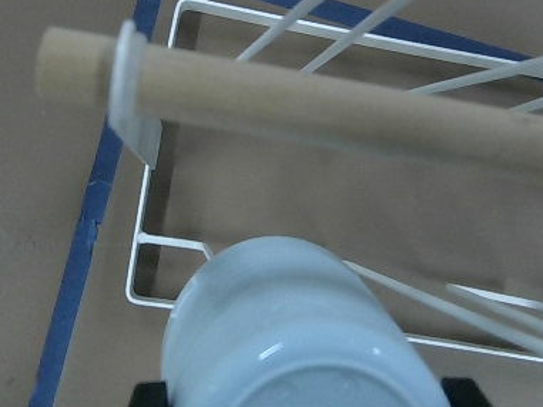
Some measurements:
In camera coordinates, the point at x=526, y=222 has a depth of 30.7 centimetres.
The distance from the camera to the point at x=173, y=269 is 28.6 centimetres.
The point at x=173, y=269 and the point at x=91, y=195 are 4.7 centimetres apart.
